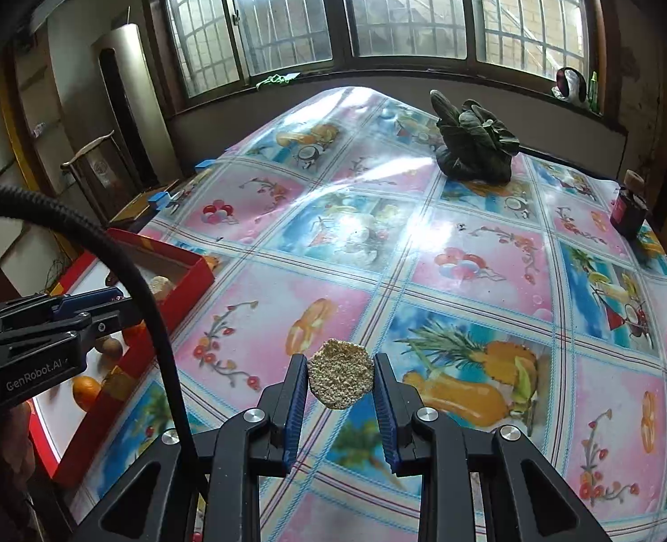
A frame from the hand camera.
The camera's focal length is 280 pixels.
### Relative to the camera, is the spot at pixel (x=569, y=262) nearer than the round crumbly cake at (x=340, y=374)? Write 1 for yes and 0 for no.
0

### Which has more distance from the camera: the spot at pixel (x=401, y=313) or the spot at pixel (x=314, y=490)? Answer in a sentence.
Checking the spot at pixel (x=314, y=490) against the spot at pixel (x=401, y=313), the farther from the camera turns out to be the spot at pixel (x=401, y=313).

### how far away is the spot at pixel (x=195, y=369) from the camera in this shot
[inches] Answer in a sentence.
The z-distance from the camera to the spot at pixel (x=195, y=369) is 7.2 inches.

### I'd like to know the distance between the round crumbly cake at (x=340, y=374) and the spot at pixel (x=270, y=454). [inches] Answer in a sentence.
The 3D distance between the round crumbly cake at (x=340, y=374) and the spot at pixel (x=270, y=454) comes to 2.1 inches.

